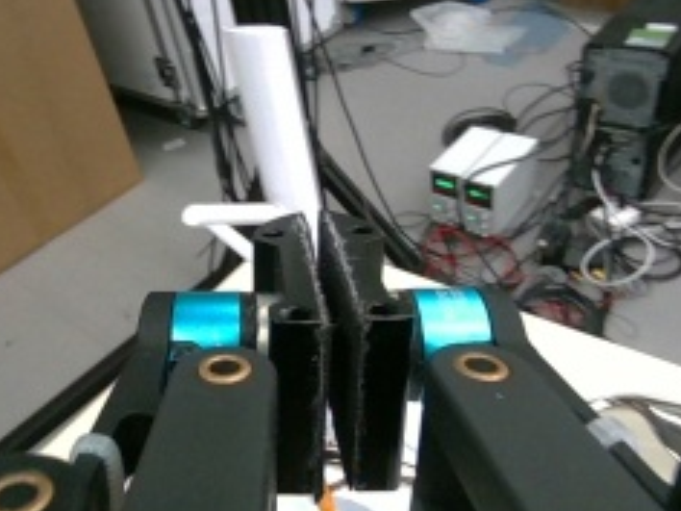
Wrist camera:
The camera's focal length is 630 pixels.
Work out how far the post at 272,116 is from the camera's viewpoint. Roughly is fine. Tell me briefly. Close to 0.2 m.
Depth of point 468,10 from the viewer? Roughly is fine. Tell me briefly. About 2.4 m from the camera.
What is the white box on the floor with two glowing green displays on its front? It looks like a bench power supply.
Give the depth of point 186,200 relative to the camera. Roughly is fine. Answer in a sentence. It's 1.8 m away.
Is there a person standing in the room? No, there is no person in view.
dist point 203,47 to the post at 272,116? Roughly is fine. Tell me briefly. Approximately 0.9 m.
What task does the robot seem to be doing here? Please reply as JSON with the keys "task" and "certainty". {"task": "gripping or reaching for a white object with a tall upright part, at a white table", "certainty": "low"}
